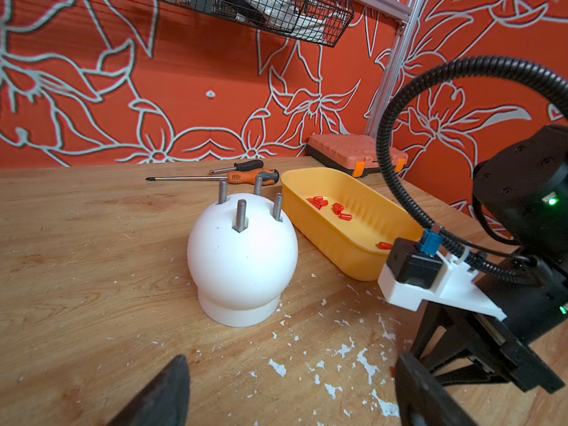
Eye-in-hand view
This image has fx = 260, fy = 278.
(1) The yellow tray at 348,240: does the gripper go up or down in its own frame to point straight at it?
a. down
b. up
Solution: a
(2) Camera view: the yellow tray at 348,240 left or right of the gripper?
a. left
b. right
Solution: b
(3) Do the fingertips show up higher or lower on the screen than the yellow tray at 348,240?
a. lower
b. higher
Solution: a
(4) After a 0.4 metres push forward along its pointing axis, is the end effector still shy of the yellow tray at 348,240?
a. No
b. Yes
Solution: a
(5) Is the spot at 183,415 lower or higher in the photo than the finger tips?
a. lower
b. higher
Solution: a
